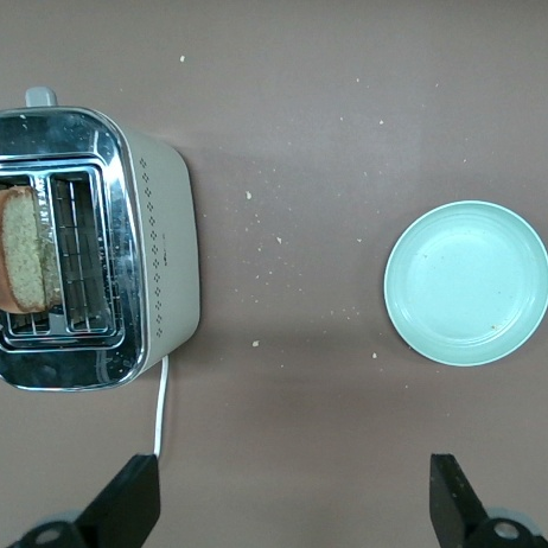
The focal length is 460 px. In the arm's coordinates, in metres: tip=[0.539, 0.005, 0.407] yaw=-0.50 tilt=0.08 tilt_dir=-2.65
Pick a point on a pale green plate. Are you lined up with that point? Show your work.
Pale green plate: pixel (467, 273)
Where the gripper would land: (332, 286)
Gap right in the picture ≈ 0.166 m
Gap up in the picture ≈ 0.015 m
Picture right, in the arm's axes = (cos(yaw), sin(yaw)) = (cos(-0.50), sin(-0.50)) = (0.878, -0.479)
Picture up, in the arm's axes = (-sin(yaw), cos(yaw)) = (0.479, 0.878)
Move = gap right * picture right + gap up * picture up = 0.166 * (0.878, -0.479) + 0.015 * (0.479, 0.878) = (0.153, -0.066) m
New position = tip + move = (0.539, 0.005) + (0.153, -0.066) = (0.692, -0.061) m
Distance to move = sqrt(0.153^2 + (-0.066)^2) = 0.167 m
Lined up (within 0.02 m)? 0.167 >= 0.02, so no
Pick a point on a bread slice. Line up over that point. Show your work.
Bread slice: pixel (11, 252)
Where the gripper would land: (332, 286)
Gap right in the picture ≈ -0.242 m
Gap up in the picture ≈ 0.065 m
Picture right, in the arm's axes = (cos(yaw), sin(yaw)) = (cos(-0.50), sin(-0.50)) = (0.878, -0.479)
Picture up, in the arm's axes = (-sin(yaw), cos(yaw)) = (0.479, 0.878)
Move = gap right * picture right + gap up * picture up = -0.242 * (0.878, -0.479) + 0.065 * (0.479, 0.878) = (-0.181, 0.173) m
New position = tip + move = (0.539, 0.005) + (-0.181, 0.173) = (0.358, 0.178) m
Distance to move = sqrt((-0.181)^2 + 0.173^2) = 0.250 m
Lined up already (within 0.02 m)? 0.250 >= 0.02, so no
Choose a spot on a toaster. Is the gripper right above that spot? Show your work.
Toaster: pixel (114, 206)
Where the gripper would land: (332, 286)
Gap right in the picture ≈ -0.176 m
Gap up in the picture ≈ 0.099 m
Picture right, in the arm's axes = (cos(yaw), sin(yaw)) = (cos(-0.50), sin(-0.50)) = (0.878, -0.479)
Picture up, in the arm's axes = (-sin(yaw), cos(yaw)) = (0.479, 0.878)
Move = gap right * picture right + gap up * picture up = -0.176 * (0.878, -0.479) + 0.099 * (0.479, 0.878) = (-0.107, 0.171) m
New position = tip + move = (0.539, 0.005) + (-0.107, 0.171) = (0.432, 0.176) m
Distance to move = sqrt((-0.107)^2 + 0.171^2) = 0.202 m
Lined up (within 0.02 m)? 0.202 >= 0.02, so no
